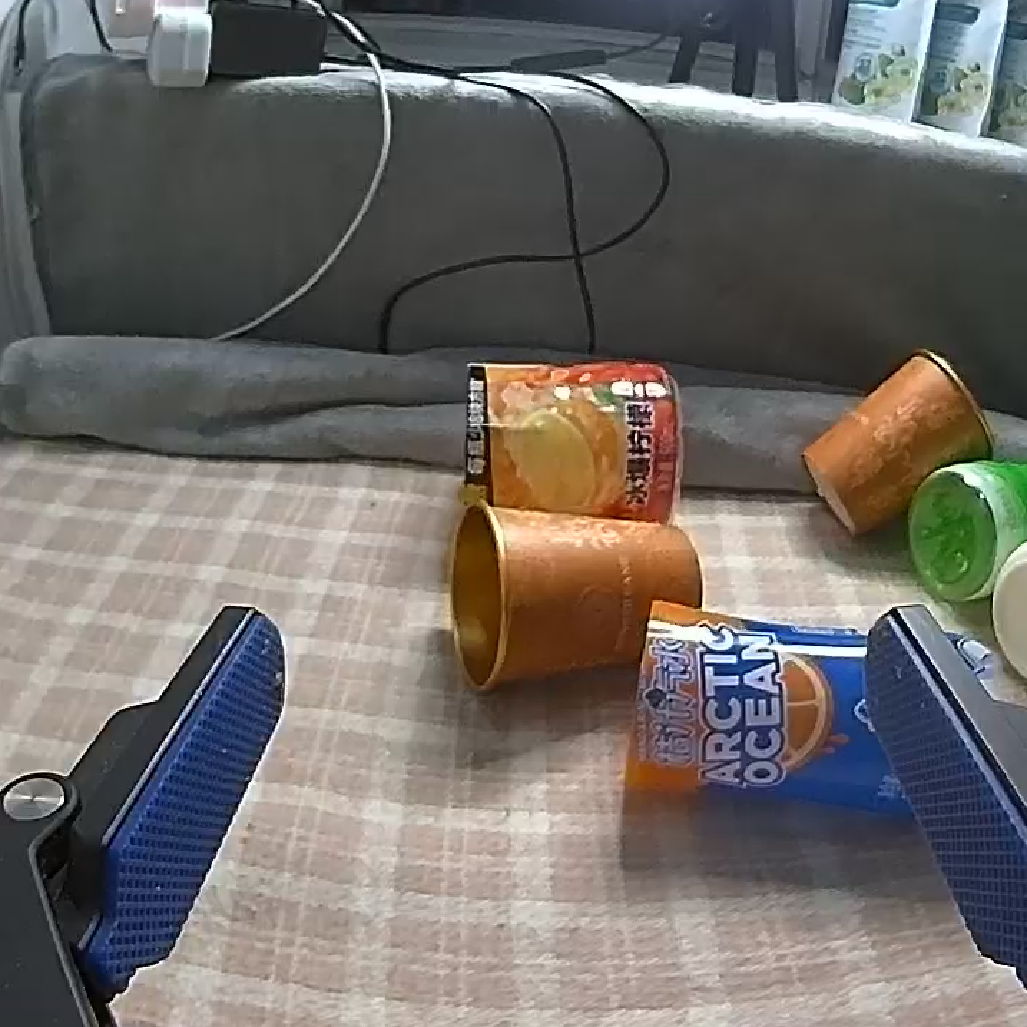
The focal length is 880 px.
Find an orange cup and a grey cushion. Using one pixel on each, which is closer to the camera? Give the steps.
Orange cup: pixel (547, 595), depth ≈ 30.2 cm
Grey cushion: pixel (809, 247), depth ≈ 47.8 cm
Depths: 30.2 < 47.8
Closer to the camera: orange cup
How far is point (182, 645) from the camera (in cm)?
32.2
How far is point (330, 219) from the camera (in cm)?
46.9
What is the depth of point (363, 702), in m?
0.310
